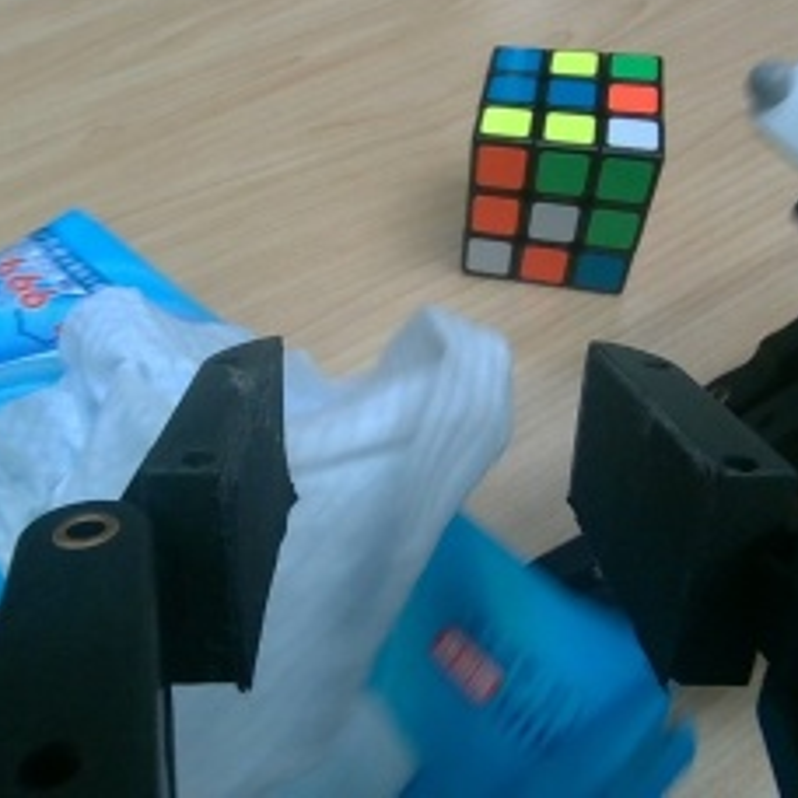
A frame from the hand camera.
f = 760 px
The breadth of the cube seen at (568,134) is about 5.3 centimetres.
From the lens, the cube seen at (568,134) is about 22.4 centimetres away.
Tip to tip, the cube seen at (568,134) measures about 7.6 centimetres.
